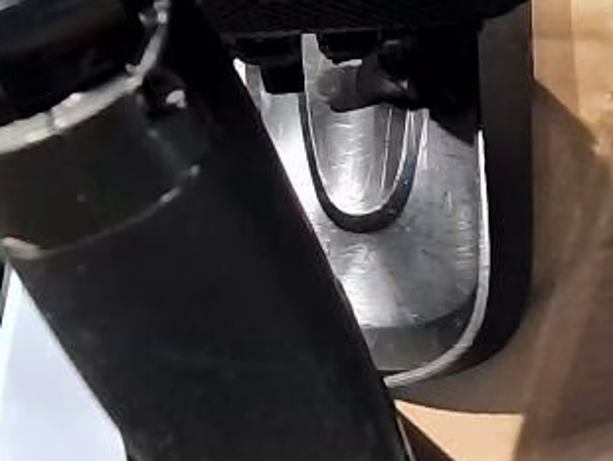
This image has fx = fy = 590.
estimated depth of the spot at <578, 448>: 17cm
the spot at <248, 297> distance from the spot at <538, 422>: 12cm
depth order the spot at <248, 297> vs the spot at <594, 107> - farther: the spot at <594, 107>
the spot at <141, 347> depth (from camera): 6cm
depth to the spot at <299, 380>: 7cm
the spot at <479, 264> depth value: 15cm
